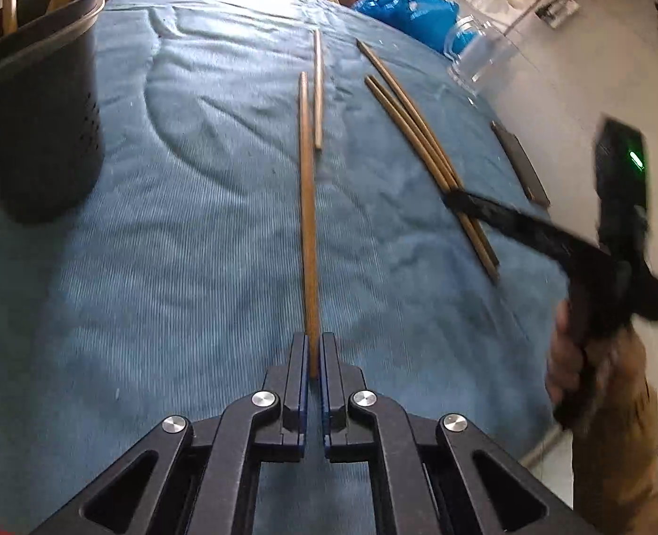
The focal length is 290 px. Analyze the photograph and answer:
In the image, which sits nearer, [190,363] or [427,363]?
[190,363]

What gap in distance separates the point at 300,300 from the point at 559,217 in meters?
0.588

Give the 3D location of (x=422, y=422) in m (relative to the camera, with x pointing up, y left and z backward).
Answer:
(-0.044, -0.027, -0.072)

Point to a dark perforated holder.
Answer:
(29,111)

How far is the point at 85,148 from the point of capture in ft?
0.296

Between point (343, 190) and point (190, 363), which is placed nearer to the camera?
point (190, 363)

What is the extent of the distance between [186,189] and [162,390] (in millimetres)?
99

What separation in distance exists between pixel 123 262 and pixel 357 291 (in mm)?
119

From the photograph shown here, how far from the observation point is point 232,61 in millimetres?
191

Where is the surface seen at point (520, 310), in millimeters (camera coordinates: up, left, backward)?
(-40, -179, -226)

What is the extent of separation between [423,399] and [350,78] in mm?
289

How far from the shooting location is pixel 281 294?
136mm

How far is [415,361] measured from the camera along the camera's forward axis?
15.3 cm

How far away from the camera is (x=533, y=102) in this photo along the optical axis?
18.34 inches

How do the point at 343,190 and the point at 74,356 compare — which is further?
the point at 343,190

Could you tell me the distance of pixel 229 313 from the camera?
0.398ft

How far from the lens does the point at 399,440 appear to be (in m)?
0.060

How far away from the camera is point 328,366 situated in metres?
0.096
